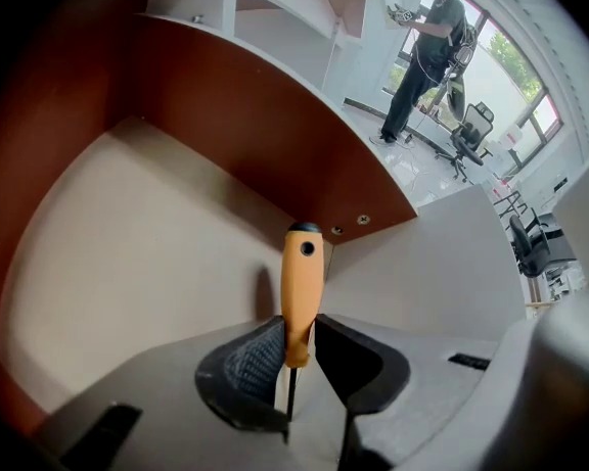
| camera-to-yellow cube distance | not in view |
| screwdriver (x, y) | (303, 284) |
